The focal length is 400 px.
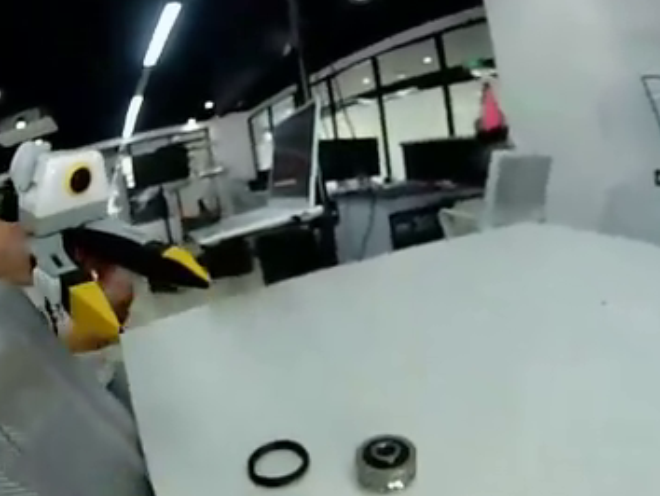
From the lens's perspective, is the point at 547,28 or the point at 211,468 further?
the point at 547,28

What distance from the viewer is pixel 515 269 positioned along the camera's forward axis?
67.0 centimetres

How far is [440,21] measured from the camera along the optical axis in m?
2.796

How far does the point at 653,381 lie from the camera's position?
0.275m

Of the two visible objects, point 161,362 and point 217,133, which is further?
point 217,133

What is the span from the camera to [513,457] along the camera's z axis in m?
0.227

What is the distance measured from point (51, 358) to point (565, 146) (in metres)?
2.207

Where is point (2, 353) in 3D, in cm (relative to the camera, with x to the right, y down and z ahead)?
(-26.2, 6.8, 22.7)

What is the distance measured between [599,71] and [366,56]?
246.4 centimetres

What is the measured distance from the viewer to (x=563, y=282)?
57.3cm

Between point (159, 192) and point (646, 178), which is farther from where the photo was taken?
point (159, 192)

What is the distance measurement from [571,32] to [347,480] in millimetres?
2316

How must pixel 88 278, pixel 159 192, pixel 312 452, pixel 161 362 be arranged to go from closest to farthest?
1. pixel 88 278
2. pixel 312 452
3. pixel 161 362
4. pixel 159 192

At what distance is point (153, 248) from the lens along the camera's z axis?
0.979 ft

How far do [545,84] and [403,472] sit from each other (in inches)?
87.54

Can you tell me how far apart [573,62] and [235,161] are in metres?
3.782

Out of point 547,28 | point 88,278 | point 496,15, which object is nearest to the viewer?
point 88,278

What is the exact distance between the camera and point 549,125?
6.039 ft

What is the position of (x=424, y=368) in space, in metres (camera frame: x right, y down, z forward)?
(0.094, 0.117, 0.369)

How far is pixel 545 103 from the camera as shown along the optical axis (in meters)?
1.836

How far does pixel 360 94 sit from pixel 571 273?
12.142ft

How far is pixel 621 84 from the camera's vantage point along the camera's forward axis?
144.6 centimetres

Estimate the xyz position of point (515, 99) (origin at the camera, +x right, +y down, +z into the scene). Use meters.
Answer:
(1.045, -0.901, 1.993)
